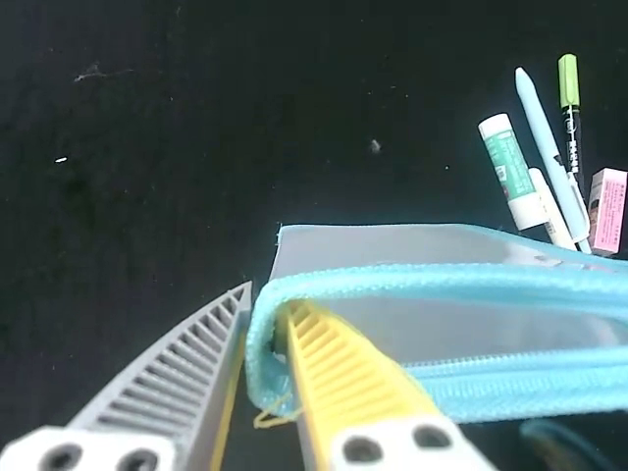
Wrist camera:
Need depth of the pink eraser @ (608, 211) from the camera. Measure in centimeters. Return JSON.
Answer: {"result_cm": 28.5}
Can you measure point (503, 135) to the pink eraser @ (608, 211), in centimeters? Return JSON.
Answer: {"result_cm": 8.2}
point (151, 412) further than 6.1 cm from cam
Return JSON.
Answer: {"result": true}
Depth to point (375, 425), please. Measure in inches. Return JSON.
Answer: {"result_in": 3.1}
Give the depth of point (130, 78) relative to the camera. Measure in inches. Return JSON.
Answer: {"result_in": 11.9}
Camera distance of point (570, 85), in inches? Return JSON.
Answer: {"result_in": 11.8}
